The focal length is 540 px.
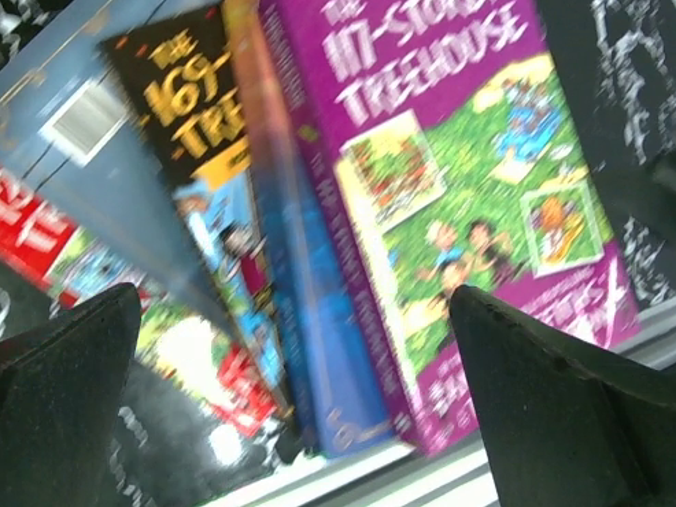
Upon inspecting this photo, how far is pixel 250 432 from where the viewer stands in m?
0.29

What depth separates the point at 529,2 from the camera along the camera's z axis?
25.3 cm

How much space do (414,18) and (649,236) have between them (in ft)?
1.03

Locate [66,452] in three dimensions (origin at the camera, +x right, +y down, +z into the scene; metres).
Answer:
(-0.052, 0.038, 0.101)

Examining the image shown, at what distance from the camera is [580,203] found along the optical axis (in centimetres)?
26.2

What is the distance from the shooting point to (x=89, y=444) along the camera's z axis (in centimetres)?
11.2

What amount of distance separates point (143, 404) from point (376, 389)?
124mm

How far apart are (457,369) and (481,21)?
0.15m

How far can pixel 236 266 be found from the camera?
239mm

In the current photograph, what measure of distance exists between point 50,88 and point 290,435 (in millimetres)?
220

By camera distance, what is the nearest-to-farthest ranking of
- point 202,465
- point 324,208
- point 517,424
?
point 517,424 → point 324,208 → point 202,465

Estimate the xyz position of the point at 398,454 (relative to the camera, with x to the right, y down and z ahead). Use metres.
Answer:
(0.038, 0.128, 0.348)

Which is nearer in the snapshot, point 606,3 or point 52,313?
point 52,313

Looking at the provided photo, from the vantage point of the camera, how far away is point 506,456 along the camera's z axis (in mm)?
117

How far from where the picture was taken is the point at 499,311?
12.5 centimetres

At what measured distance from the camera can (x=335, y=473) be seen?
328 millimetres

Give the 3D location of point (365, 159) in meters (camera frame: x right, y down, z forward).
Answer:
(0.011, -0.037, 0.211)

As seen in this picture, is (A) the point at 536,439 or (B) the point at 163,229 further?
(B) the point at 163,229

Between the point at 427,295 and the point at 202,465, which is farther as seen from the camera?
the point at 202,465

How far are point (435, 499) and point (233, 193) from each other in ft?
0.82

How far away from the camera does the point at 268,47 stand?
21.1 centimetres

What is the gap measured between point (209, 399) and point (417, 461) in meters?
0.15

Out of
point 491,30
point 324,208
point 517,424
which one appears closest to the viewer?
point 517,424
